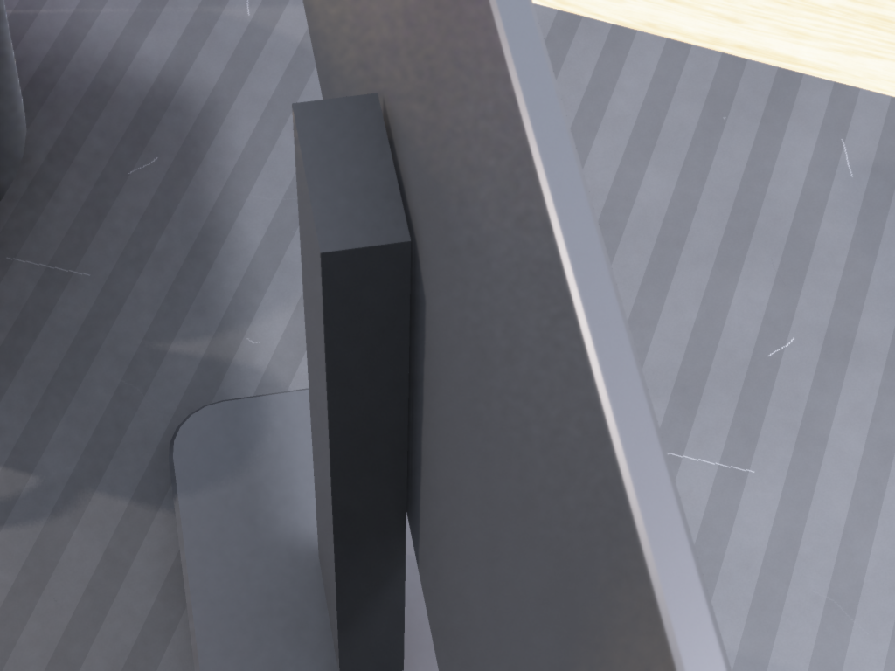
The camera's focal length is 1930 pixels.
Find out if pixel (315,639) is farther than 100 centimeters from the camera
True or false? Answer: False.
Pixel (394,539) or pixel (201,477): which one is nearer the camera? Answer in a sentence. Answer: That would be pixel (394,539).
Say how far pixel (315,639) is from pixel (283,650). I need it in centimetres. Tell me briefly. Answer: Estimated: 1.3 centimeters.
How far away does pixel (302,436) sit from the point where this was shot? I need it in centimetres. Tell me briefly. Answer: About 80.9 centimeters.
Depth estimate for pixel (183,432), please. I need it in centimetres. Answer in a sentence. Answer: That's 80.8 centimeters.
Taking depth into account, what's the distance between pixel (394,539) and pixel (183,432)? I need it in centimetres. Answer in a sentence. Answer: The distance is about 17.5 centimeters.
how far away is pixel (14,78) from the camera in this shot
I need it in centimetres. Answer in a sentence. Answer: It's 87.9 centimeters away.
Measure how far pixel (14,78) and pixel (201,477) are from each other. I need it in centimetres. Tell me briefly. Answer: 21.6 centimeters
